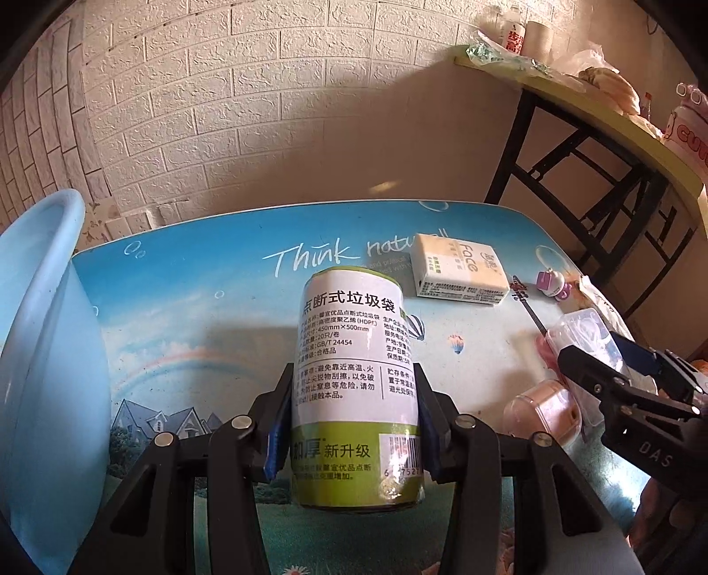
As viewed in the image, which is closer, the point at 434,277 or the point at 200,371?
the point at 200,371

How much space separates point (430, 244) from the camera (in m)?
0.176

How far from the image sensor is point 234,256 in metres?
0.188

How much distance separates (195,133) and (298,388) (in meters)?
0.651

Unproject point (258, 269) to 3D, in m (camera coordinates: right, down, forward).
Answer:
(-0.066, -0.021, 0.181)

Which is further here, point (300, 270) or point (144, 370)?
point (300, 270)

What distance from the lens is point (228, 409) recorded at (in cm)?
11.7

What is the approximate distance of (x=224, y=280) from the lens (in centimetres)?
17.2

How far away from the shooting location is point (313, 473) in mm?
63

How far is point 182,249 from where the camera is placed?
190 mm

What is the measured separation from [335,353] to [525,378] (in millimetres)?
128

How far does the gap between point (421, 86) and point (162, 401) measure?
0.716 meters

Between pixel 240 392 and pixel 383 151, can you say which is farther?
pixel 383 151

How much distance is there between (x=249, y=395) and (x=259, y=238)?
0.418 feet

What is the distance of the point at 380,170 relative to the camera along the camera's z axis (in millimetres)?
654

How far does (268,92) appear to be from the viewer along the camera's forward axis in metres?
0.437

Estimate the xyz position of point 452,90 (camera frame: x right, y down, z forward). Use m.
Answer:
(0.243, -0.515, 0.487)
